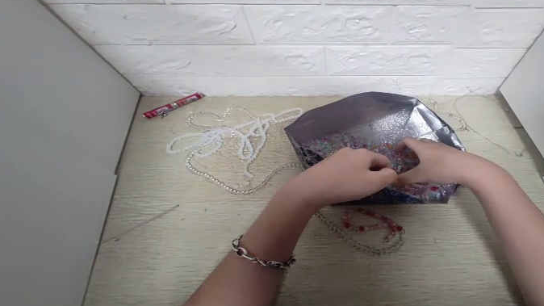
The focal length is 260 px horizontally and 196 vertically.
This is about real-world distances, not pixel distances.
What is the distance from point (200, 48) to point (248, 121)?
0.162 metres

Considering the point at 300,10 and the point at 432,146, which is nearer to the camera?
the point at 432,146

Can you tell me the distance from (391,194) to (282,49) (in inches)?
12.31

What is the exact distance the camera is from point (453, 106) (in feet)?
1.246

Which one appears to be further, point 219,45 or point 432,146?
point 219,45

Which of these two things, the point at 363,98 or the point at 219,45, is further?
the point at 219,45

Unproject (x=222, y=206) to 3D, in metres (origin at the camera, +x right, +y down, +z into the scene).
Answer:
(-0.055, 0.084, 0.366)

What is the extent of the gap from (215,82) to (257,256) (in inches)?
15.03

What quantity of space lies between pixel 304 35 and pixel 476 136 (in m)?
0.336

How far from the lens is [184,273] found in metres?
0.333

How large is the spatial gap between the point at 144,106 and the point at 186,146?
0.531 feet

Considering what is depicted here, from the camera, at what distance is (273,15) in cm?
32.3

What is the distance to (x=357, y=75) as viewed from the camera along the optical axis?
39.9 centimetres

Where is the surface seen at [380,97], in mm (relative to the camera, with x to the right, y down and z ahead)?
(148, -101, 330)

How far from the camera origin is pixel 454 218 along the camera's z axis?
0.280 m

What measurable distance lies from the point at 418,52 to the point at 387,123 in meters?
0.157

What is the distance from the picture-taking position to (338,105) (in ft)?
1.108

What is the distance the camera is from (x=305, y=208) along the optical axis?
0.231 meters

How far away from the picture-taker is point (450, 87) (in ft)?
1.266

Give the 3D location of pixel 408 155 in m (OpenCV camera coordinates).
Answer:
(0.186, 0.009, 0.332)

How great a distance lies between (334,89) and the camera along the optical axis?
444mm
